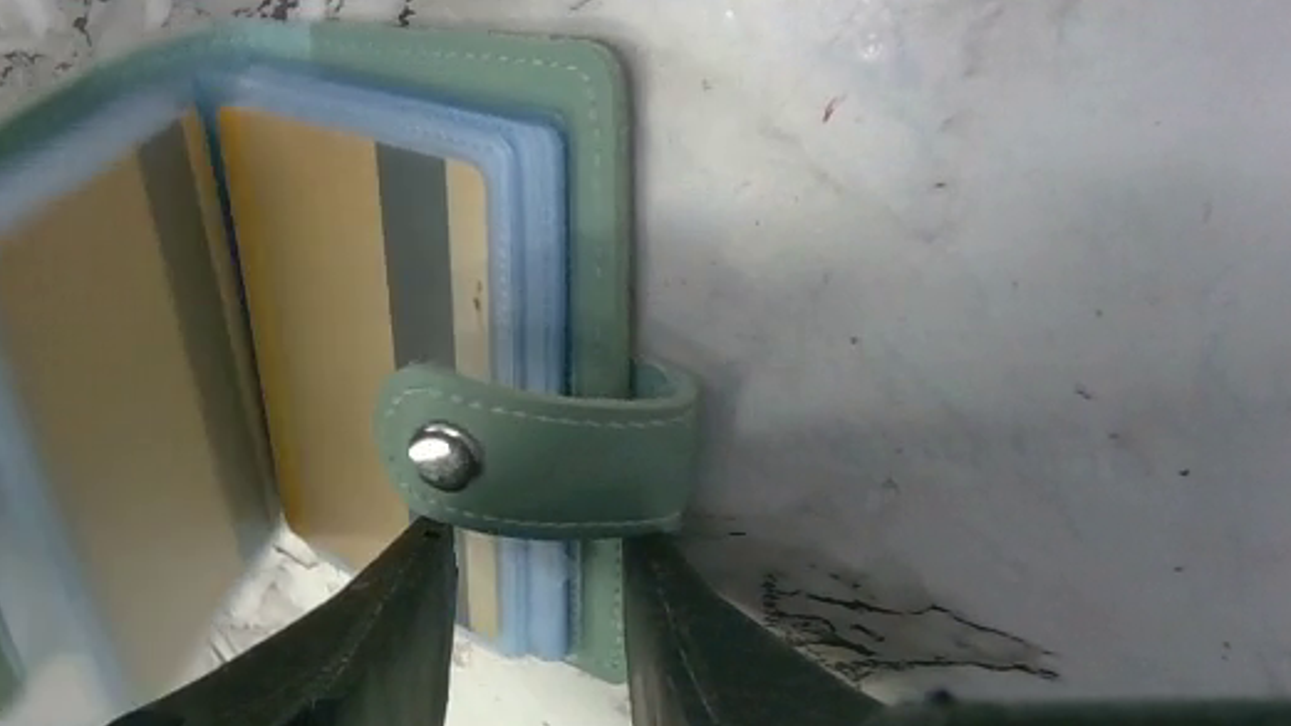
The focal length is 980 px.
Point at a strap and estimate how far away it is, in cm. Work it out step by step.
Location: (571, 467)
Endpoints: (380, 452), (695, 452)
Size in the image = 695 - 380 = 315 px
Actual size ≈ 4.1 cm
Depth = focal length · actual size / size in the image = 980 · 4.1 / 315 = 12.8 cm
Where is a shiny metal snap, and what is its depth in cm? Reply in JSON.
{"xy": [444, 452], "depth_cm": 12.3}
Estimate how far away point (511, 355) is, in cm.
13.8
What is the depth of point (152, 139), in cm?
14.4
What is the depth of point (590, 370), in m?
0.137
